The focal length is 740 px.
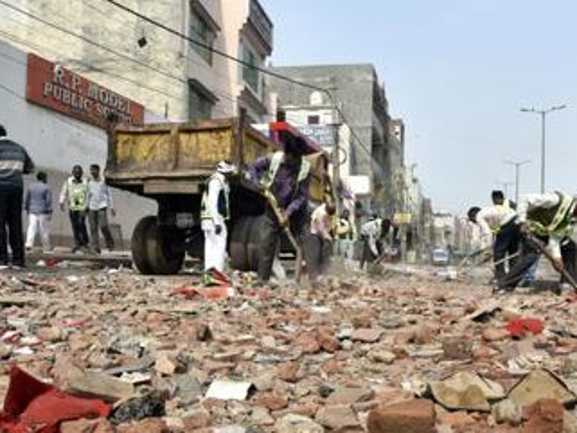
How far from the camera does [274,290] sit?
20.8 ft

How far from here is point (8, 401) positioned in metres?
2.25

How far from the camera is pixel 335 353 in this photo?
345cm

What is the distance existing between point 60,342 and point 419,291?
4401 mm

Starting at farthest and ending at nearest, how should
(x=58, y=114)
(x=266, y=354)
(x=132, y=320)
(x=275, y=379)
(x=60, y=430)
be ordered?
(x=58, y=114), (x=132, y=320), (x=266, y=354), (x=275, y=379), (x=60, y=430)

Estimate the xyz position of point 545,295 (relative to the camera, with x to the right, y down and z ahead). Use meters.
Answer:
(2.43, 0.75, 6.94)

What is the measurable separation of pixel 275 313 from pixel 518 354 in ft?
6.12

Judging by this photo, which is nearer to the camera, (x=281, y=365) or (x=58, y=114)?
(x=281, y=365)

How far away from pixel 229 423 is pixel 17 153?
6443mm

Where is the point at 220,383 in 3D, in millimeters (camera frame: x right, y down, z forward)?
(-244, 599, 2651)

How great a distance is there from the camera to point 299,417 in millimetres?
2256

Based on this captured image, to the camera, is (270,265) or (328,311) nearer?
(328,311)

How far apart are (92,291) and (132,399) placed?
12.3 feet

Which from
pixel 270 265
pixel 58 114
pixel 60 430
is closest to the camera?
pixel 60 430

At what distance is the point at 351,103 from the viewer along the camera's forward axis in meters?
48.8

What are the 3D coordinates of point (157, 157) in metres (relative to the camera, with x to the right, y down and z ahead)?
(-1.53, -0.69, 8.70)

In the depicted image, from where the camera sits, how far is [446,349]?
10.8 feet

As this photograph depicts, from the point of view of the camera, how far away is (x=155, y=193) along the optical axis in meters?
8.66

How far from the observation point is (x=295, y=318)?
14.8ft

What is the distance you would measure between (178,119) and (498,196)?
15312 millimetres

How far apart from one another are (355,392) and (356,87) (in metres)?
47.1

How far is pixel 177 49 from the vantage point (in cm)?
2379
